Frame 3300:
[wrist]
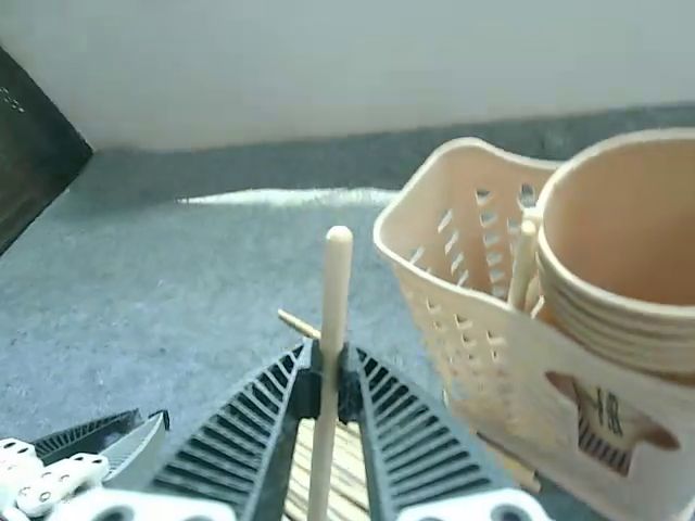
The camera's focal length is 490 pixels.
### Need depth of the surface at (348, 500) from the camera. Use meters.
0.295 m.

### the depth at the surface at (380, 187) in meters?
0.485 m.

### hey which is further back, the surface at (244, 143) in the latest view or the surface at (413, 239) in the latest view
The surface at (244, 143) in the latest view.

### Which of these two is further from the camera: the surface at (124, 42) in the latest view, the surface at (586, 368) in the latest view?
The surface at (124, 42) in the latest view.

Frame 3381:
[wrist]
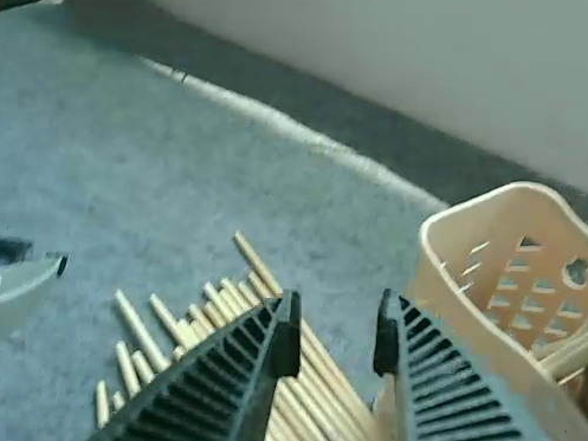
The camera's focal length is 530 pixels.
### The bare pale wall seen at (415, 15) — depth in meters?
0.483 m.

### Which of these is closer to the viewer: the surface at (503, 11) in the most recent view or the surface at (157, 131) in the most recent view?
The surface at (503, 11) in the most recent view.

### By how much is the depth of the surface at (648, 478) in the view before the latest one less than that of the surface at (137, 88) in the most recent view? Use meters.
0.344 m.

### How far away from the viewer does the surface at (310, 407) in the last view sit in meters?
0.312 m.

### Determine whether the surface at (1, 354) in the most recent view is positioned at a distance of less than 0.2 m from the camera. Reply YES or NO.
NO.

